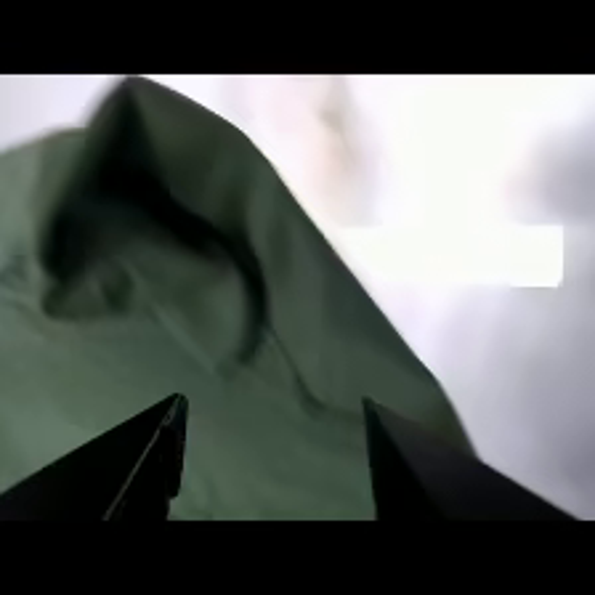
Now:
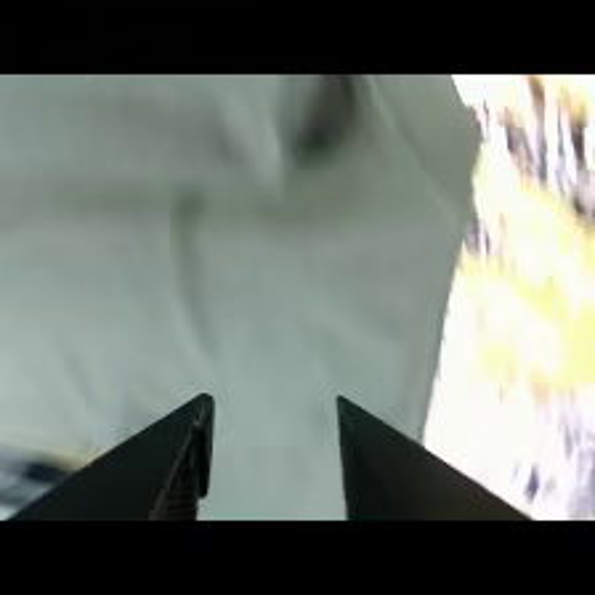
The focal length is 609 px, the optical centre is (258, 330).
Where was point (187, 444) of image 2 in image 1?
on the gripper
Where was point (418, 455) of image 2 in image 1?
on the gripper
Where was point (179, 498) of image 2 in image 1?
on the gripper
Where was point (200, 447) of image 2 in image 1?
on the gripper
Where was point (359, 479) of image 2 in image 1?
on the gripper
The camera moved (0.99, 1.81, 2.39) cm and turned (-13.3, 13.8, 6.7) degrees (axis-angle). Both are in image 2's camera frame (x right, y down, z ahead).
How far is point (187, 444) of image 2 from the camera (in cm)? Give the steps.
Same point in image 1: it moves with the camera, so can't triangulate
Depth ≈ 13.5 cm
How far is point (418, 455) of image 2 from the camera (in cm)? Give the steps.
Same point in image 1: it moves with the camera, so can't triangulate
Depth ≈ 12.3 cm
